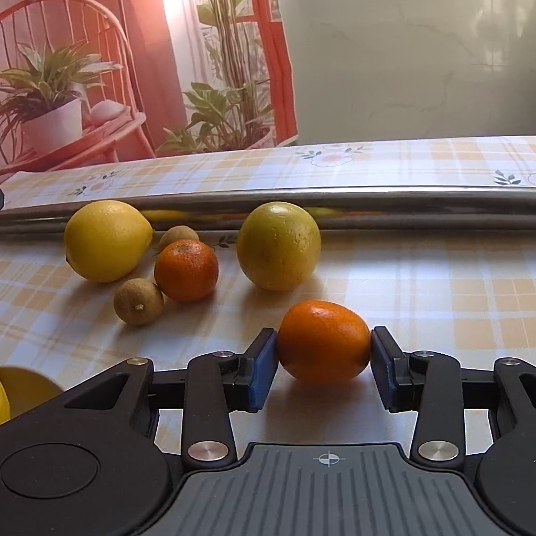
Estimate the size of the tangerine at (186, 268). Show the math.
Actual span ≈ 3.5 cm
Edge pixels: (186, 239), (186, 302)
Span in the image = 302 − 239 = 63 px
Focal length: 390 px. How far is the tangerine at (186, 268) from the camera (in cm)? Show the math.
Distance = focal length × actual span ÷ span in the image = 390 × 3.5 ÷ 63 = 21.7 cm
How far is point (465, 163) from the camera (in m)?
0.317
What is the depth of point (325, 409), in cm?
15.2
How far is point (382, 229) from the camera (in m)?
0.247
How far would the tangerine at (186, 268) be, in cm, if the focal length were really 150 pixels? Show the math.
Distance = focal length × actual span ÷ span in the image = 150 × 3.5 ÷ 63 = 8.3 cm
